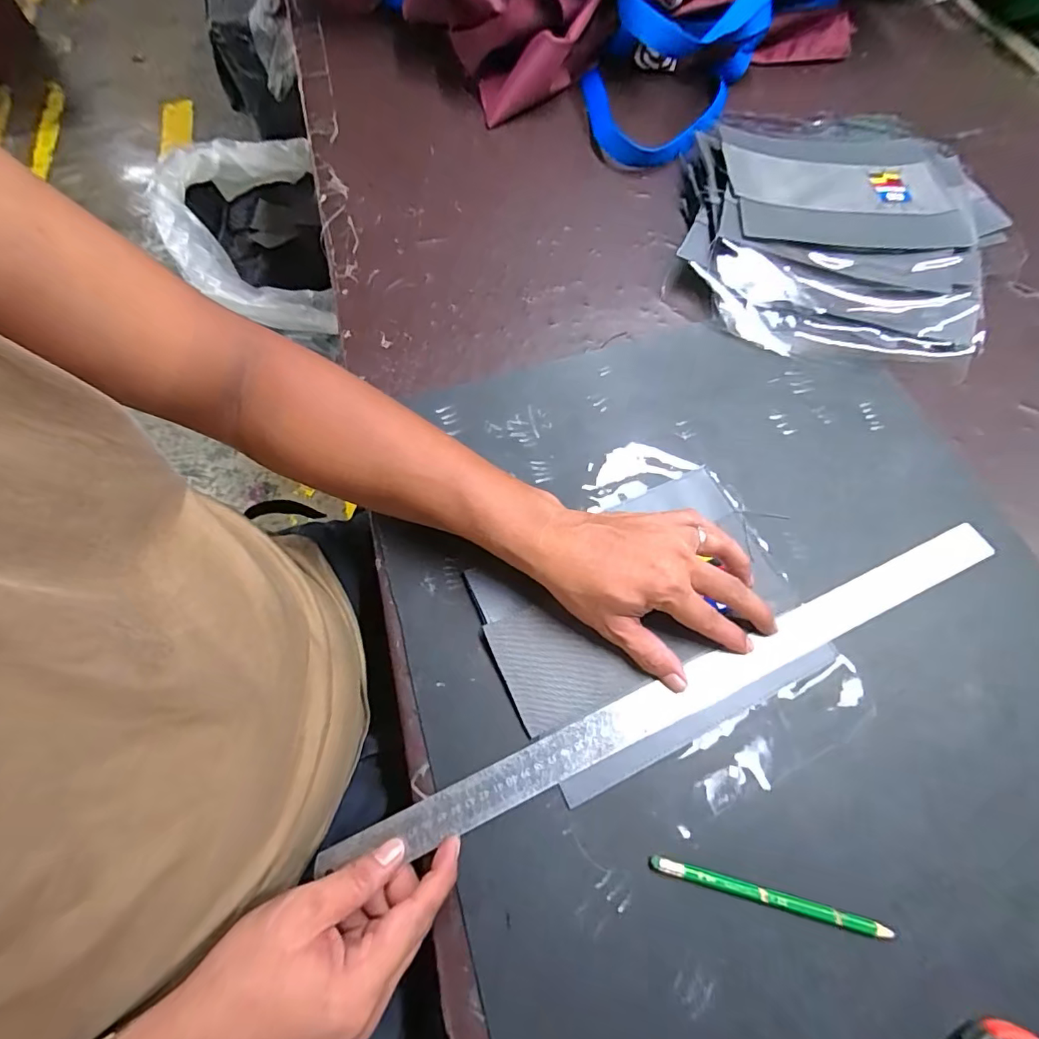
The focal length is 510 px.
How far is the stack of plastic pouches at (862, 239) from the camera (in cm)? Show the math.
Opposite edges: (683, 237), (1002, 237)
Real span ~ 32.0 cm
Span in pixels = 1002 - 683 = 319 px
Distance from the camera = focal length * real span / span in pixels = 510 * 32.0 / 319 = 51.2 cm
